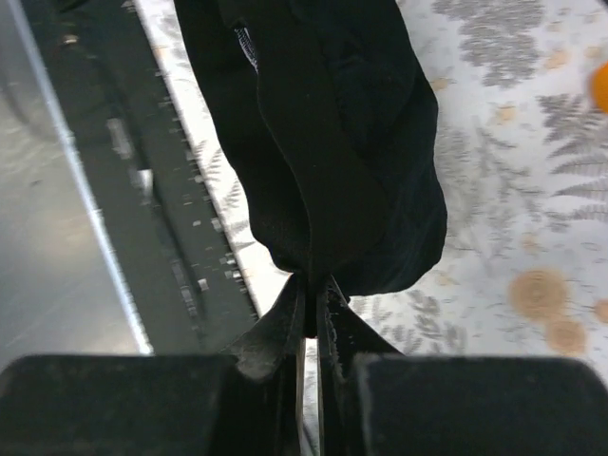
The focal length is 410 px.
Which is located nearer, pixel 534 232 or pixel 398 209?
pixel 398 209

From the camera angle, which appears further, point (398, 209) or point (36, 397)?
point (398, 209)

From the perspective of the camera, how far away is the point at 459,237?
350 millimetres

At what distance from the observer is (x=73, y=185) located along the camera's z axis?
43.3cm

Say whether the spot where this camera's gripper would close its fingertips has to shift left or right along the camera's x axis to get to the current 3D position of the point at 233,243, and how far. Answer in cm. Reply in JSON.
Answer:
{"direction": "left", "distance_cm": 7.1}

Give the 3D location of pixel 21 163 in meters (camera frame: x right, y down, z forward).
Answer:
(-0.305, -0.069, 0.448)

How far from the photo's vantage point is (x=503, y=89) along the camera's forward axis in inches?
13.36

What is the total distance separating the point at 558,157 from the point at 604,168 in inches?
1.43

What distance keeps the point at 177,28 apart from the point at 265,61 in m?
0.307

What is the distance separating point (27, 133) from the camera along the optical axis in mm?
445

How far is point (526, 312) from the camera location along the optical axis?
339 millimetres

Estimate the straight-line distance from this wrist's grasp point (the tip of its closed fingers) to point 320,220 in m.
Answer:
0.023

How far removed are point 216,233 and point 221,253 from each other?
0.020 metres

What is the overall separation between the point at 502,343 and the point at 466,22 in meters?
0.275

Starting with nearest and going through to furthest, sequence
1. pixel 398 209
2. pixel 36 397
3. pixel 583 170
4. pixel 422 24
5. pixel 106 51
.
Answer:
pixel 36 397
pixel 398 209
pixel 583 170
pixel 422 24
pixel 106 51

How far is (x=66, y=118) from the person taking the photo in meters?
0.433

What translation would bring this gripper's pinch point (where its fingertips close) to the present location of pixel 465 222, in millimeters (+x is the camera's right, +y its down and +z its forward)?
(135, -24, 200)

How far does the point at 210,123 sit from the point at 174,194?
0.257ft

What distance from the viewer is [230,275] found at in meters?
0.398

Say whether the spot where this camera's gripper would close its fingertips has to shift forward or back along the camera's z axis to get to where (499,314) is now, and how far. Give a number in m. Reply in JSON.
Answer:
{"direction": "forward", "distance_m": 0.195}

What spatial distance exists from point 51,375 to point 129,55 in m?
0.454

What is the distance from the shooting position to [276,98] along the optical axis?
0.492 feet

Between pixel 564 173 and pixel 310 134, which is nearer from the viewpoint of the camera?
pixel 310 134

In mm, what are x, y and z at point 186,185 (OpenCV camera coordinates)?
(-115, -41, 406)

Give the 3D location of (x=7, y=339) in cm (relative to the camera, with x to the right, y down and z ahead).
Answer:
(-32.9, 12.4, 45.7)

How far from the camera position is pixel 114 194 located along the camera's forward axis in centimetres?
42.2

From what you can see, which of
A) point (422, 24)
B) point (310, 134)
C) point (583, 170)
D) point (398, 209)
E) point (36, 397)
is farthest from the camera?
point (422, 24)
